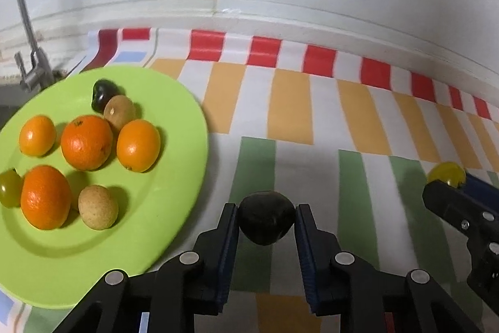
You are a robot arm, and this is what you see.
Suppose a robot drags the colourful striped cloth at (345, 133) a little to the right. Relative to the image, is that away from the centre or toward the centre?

away from the centre

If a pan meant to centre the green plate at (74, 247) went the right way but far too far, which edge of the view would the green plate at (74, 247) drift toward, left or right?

right

